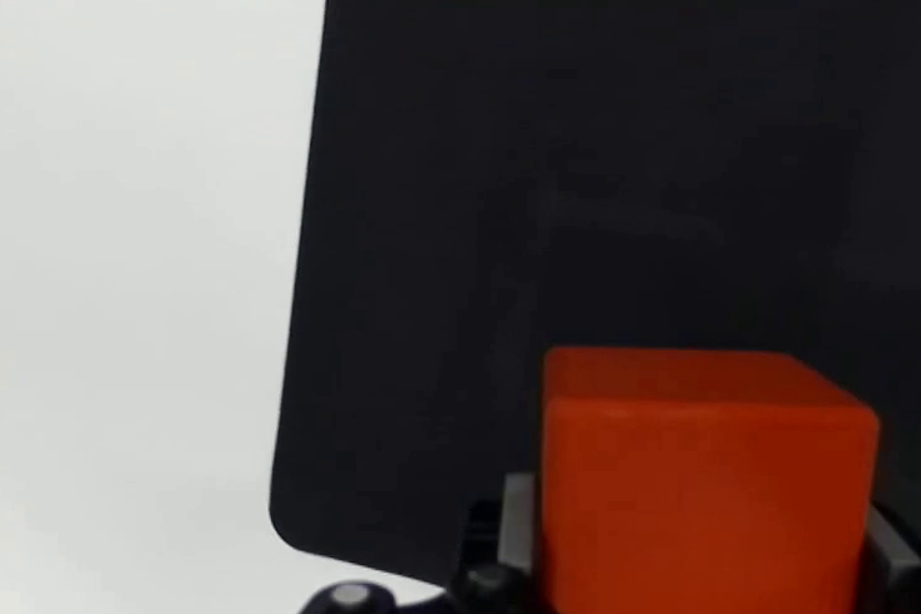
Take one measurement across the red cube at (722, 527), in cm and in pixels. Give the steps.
Actual size ≈ 5.3 cm
Edges: (539, 521), (864, 533)
Size in pixels = √((864 − 539)² + (533 − 521)²) = 325 px
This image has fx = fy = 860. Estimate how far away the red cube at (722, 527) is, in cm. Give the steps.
Depth = focal length × actual size / size in pixels = 860 × 5.3 / 325 = 14.0 cm
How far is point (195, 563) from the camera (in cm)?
39.6
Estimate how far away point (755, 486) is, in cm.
14.0
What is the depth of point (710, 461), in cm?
13.9
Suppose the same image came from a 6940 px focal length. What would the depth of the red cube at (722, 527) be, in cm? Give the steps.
Depth = focal length × actual size / size in pixels = 6940 × 5.3 / 325 = 113.2 cm
